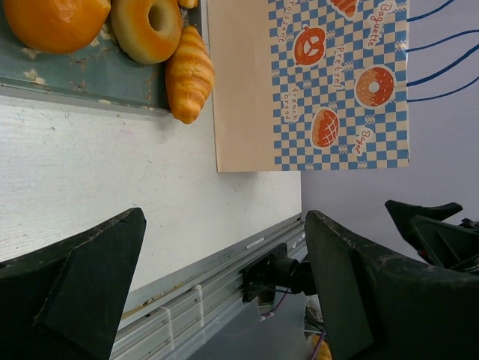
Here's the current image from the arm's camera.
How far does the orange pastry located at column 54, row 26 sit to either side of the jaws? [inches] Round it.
About 5 inches left.
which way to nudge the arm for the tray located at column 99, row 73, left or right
For the tray located at column 99, row 73, it's left.
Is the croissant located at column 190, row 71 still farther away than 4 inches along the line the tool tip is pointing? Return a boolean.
true
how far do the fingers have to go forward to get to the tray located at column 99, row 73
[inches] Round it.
Still 8 inches.
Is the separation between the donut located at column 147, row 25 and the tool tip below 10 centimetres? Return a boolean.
false
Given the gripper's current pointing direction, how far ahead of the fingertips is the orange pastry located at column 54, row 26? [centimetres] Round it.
16 centimetres from the fingertips.
